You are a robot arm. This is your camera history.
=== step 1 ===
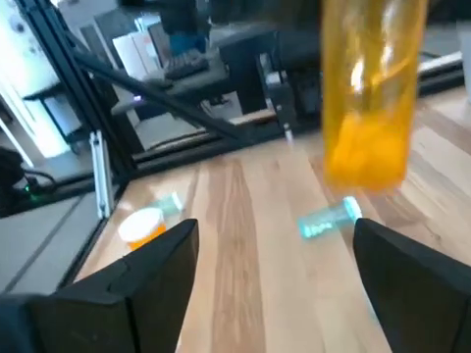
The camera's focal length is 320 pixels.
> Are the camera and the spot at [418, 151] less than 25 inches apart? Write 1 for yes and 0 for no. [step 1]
1
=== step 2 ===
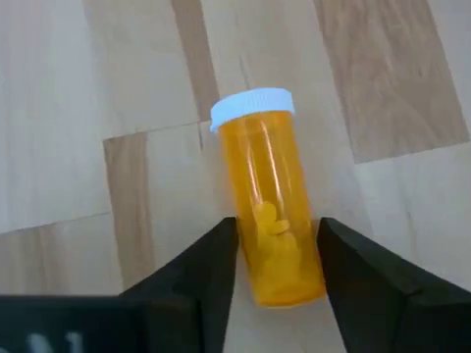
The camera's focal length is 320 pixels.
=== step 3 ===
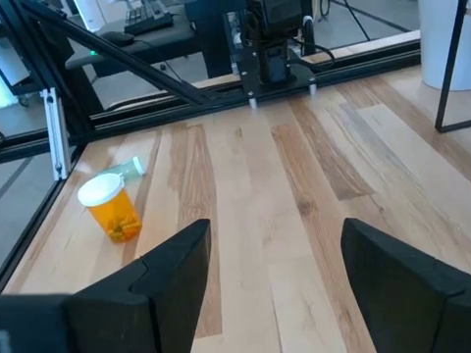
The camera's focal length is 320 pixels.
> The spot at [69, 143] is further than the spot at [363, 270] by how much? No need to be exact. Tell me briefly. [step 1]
Around 146 inches deeper.
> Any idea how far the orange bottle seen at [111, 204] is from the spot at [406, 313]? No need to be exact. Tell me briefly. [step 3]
~12 inches
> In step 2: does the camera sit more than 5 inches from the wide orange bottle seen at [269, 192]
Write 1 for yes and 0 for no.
0
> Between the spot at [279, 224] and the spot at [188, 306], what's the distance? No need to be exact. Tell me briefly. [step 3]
Around 10 inches, point to point.
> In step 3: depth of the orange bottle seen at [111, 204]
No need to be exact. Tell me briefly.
13 inches from the camera.
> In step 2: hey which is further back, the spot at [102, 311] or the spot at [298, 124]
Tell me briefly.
The spot at [298, 124] is farther.
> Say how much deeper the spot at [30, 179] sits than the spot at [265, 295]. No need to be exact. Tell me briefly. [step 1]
About 15 inches.
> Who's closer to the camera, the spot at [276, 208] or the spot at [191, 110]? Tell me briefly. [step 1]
The spot at [276, 208], I think.
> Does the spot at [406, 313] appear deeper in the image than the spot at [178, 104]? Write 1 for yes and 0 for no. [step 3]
0
